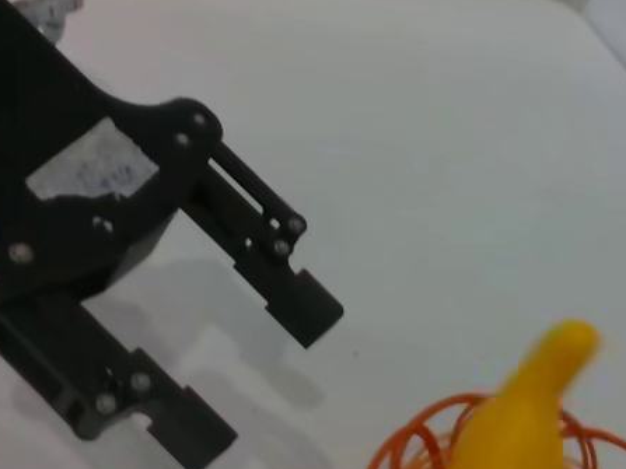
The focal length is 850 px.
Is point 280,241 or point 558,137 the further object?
point 558,137

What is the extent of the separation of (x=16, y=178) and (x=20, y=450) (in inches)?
4.05

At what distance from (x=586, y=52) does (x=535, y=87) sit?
0.262 ft

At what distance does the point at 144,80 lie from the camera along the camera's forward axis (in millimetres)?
415

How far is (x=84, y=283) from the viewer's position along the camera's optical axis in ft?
0.661

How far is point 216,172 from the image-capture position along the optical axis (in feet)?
0.780

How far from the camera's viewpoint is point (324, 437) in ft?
0.962

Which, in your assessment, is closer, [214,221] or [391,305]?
[214,221]

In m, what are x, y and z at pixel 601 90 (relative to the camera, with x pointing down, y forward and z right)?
(-0.091, 0.534, 0.183)

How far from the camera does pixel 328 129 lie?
0.426 m

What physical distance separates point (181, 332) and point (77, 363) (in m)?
0.119

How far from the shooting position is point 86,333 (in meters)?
0.195

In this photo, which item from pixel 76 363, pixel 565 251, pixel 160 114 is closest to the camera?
pixel 76 363

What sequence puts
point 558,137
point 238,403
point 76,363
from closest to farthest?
point 76,363
point 238,403
point 558,137

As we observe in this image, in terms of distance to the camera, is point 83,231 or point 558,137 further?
point 558,137

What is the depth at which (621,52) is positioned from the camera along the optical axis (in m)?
0.588

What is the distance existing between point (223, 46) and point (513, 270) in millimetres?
194

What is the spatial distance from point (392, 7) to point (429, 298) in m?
0.252

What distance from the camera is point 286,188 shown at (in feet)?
1.260

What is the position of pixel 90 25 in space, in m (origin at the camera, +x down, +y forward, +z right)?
(-0.105, 0.435, -0.112)

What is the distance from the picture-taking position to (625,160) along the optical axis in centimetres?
48.0

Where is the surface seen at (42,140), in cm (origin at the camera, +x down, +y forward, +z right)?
(-2.2, 20.5, -6.4)

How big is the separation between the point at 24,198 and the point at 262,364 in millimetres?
133
